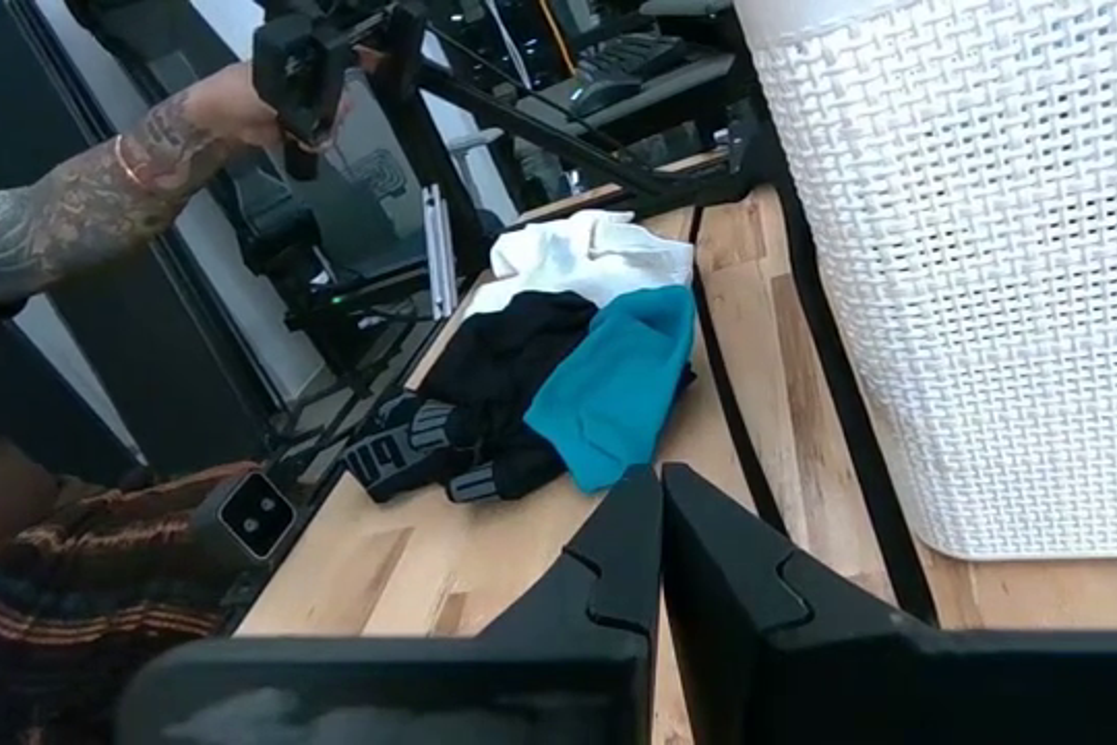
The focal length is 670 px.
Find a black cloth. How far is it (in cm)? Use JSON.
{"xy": [449, 437], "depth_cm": 39.3}
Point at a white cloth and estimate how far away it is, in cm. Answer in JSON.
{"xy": [592, 255], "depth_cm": 54.2}
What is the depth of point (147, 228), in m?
0.550
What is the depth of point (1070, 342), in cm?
17.8
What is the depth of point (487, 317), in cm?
45.4
